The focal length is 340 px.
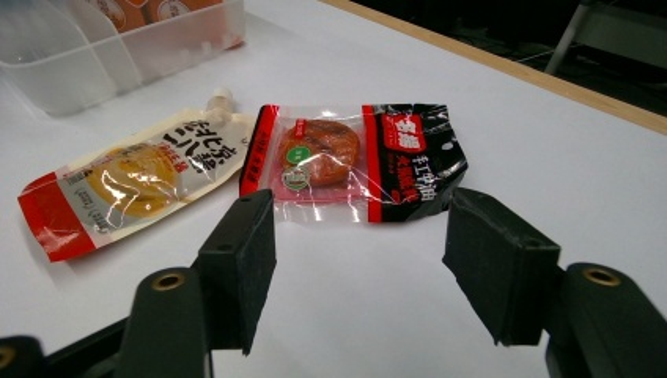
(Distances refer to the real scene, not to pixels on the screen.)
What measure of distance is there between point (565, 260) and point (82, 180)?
1.007 ft

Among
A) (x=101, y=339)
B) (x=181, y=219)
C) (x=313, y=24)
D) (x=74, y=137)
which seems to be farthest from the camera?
(x=313, y=24)

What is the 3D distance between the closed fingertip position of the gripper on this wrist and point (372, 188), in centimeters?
11.4

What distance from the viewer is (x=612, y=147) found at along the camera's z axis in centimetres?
28.1

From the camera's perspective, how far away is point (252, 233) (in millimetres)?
77

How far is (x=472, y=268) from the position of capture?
8.6cm

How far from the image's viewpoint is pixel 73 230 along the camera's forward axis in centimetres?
19.7

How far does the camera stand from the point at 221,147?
10.18 inches

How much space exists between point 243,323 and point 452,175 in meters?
0.18

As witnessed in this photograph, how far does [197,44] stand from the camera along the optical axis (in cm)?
34.6

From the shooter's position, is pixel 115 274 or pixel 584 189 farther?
pixel 584 189

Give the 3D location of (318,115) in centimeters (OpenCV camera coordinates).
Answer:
(-1.2, -6.0, 28.2)

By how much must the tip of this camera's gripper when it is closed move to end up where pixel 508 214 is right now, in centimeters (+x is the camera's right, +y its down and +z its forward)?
(3.4, 0.0, -3.0)

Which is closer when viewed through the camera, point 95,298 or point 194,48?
point 95,298

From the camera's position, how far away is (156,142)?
10.15 inches

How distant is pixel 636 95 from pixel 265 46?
1.94 meters

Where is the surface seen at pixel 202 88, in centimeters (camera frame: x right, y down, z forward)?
(-12.6, -9.6, 32.8)

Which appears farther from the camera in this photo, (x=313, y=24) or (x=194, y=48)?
(x=313, y=24)

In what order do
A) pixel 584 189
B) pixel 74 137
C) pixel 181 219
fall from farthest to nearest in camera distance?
pixel 74 137
pixel 584 189
pixel 181 219

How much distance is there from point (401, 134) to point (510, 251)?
199 millimetres

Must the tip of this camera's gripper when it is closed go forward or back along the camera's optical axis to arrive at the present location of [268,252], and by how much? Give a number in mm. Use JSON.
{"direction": "back", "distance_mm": 23}

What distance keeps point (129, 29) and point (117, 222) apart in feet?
0.85

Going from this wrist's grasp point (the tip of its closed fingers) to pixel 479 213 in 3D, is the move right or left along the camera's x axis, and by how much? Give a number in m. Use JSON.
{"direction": "right", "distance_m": 0.027}

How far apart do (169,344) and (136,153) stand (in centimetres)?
22.8

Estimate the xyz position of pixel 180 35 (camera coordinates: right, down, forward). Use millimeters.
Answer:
(-146, -146, 324)

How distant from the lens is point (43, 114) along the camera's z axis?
29.8 cm

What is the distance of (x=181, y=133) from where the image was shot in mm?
260
